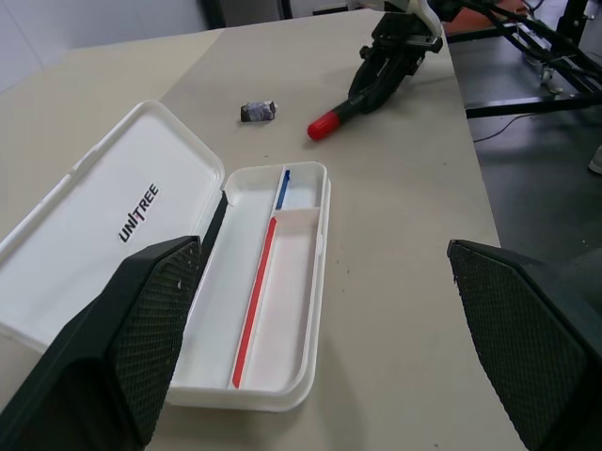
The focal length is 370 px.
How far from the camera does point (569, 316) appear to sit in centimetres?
6.2

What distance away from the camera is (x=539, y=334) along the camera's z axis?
0.065m

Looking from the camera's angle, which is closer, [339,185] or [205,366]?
[205,366]

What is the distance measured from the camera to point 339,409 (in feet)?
0.595

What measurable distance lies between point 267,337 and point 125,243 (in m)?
0.102

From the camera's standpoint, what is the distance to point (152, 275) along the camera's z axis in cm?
7.3

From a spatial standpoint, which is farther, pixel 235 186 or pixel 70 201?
pixel 235 186

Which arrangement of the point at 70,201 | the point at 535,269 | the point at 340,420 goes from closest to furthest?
the point at 535,269
the point at 340,420
the point at 70,201

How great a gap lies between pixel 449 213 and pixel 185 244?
8.74 inches

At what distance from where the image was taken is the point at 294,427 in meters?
0.179

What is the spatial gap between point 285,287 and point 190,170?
12.4 centimetres

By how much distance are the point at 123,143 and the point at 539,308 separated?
10.09 inches

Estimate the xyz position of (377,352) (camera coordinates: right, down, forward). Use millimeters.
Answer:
(42, 68, 201)

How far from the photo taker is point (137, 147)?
0.848 feet

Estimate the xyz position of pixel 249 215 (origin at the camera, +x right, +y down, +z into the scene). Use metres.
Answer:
(-0.041, -0.009, 0.300)

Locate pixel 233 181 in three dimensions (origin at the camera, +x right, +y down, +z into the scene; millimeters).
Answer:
(-58, -40, 322)

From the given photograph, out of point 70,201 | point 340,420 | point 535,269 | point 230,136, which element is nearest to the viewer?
point 535,269

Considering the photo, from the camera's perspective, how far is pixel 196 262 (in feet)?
0.331

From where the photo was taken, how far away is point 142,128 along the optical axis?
0.270 meters

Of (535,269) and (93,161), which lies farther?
(93,161)

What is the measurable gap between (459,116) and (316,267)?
23.3 cm

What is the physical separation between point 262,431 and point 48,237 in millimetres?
147

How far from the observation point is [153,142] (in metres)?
0.272
